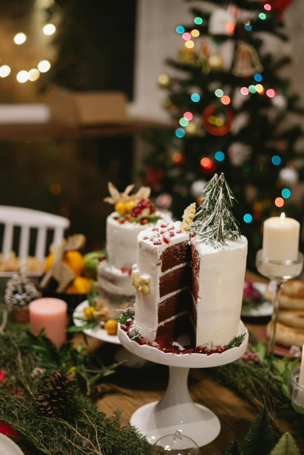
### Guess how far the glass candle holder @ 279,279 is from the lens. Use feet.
4.5

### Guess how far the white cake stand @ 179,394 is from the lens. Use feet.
4.2

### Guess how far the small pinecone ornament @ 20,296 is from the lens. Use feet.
5.1

